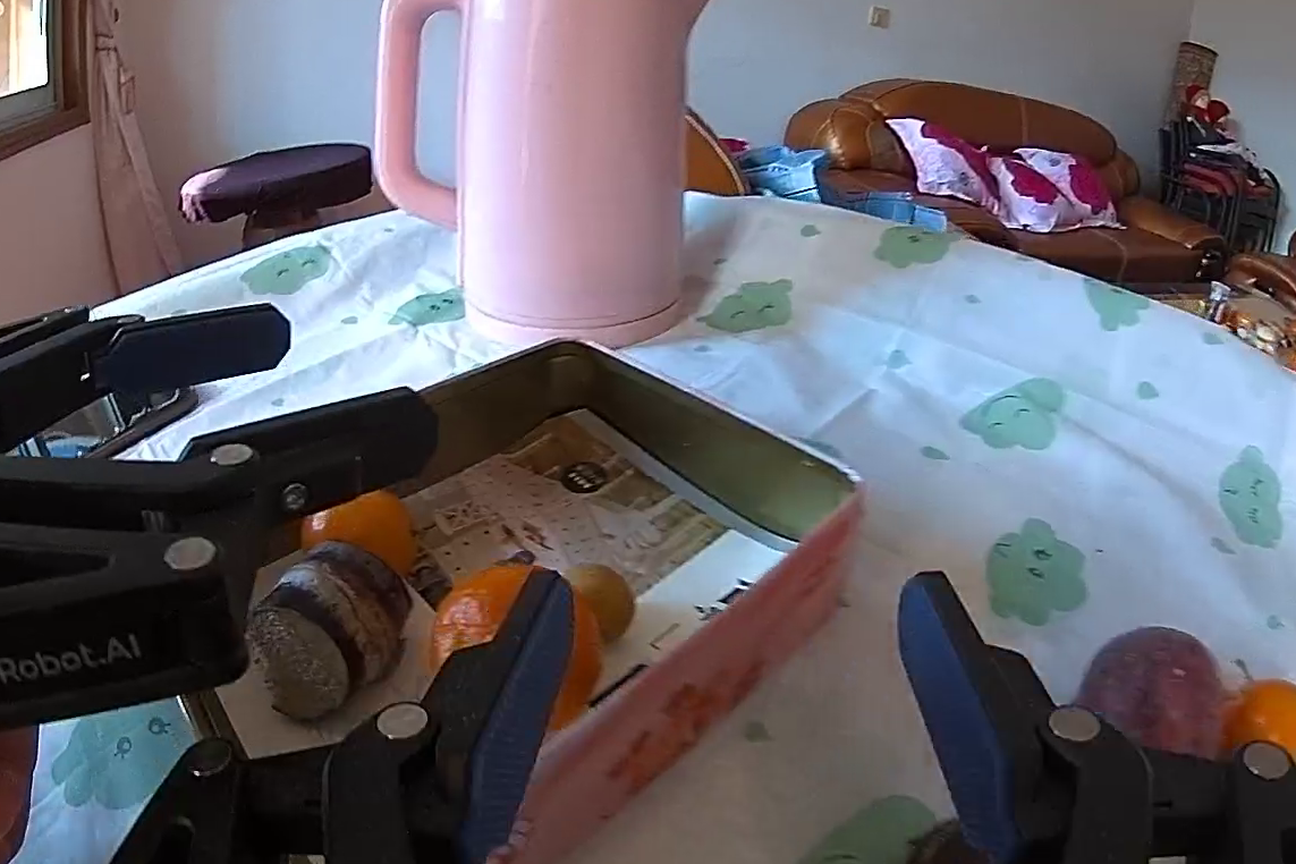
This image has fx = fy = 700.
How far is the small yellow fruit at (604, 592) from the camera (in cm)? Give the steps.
True span ≈ 2.3 cm
Edge pixels: (587, 564), (626, 629)
Span in pixels = √((626 − 587)² + (629 − 564)²) = 76 px
Distance from the camera = focal length × true span / span in pixels = 700 × 2.3 / 76 = 21.2 cm
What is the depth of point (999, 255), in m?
0.412
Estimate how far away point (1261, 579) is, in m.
0.243
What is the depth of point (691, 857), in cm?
14.7
